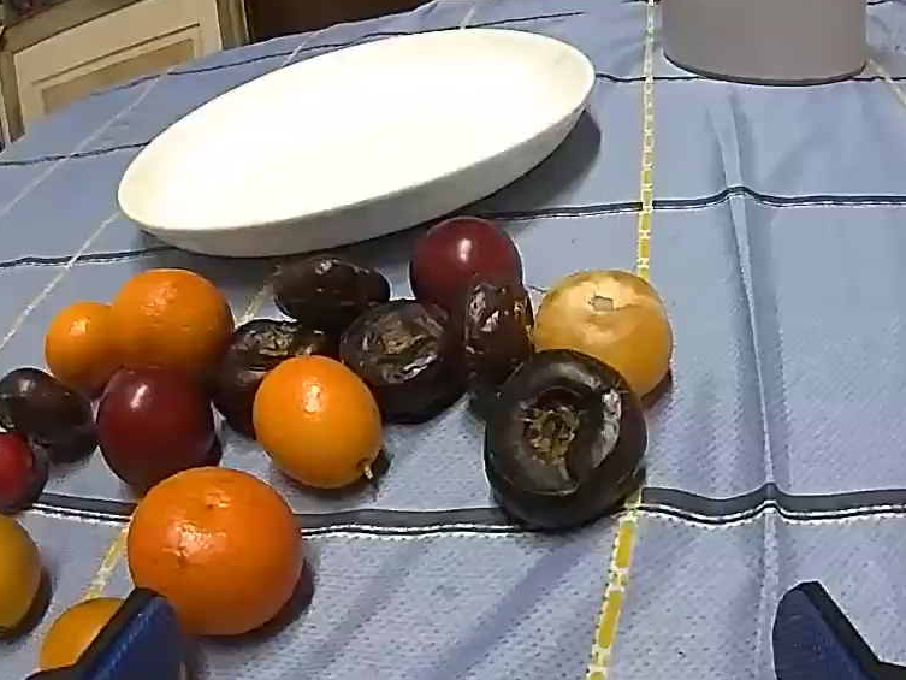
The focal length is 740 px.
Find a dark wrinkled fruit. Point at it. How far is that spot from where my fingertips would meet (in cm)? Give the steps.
Where the fingertips would meet: pixel (486, 588), depth ≈ 12.9 cm
Dark wrinkled fruit: pixel (566, 441), depth ≈ 18.7 cm
Ahead = object depth − fingertip depth = 18.7 − 12.9 = 5.8 cm
Right of the fingertips ≈ 2.1 cm
Down from the fingertips ≈ -2.2 cm
Distance = √(ahead² + right² + down²) = √(5.8² + 2.1² + (-2.2)²) = 6.5 cm
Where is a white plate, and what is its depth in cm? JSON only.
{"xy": [357, 142], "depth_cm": 40.5}
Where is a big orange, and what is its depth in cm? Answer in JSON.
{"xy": [171, 317], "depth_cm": 23.7}
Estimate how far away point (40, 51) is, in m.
1.208
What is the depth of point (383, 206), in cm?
27.9
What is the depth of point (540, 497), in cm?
18.4
